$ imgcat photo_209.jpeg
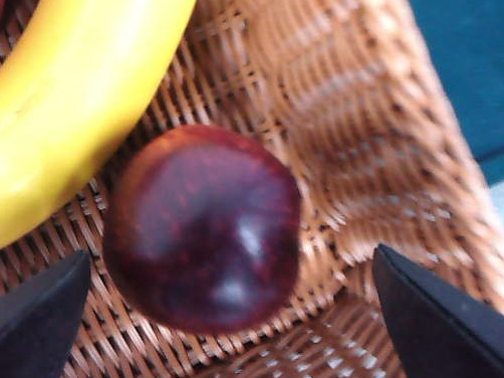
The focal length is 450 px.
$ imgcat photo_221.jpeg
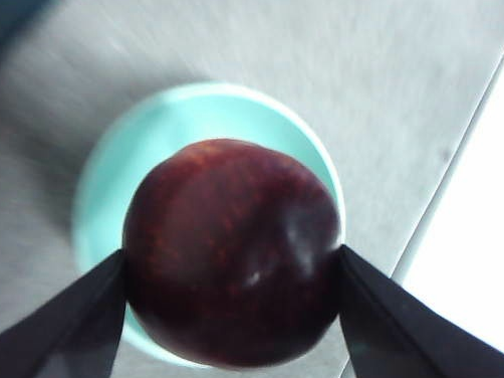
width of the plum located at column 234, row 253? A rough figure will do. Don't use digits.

Two inches.

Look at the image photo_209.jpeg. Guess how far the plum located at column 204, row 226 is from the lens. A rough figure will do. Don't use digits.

Five inches.

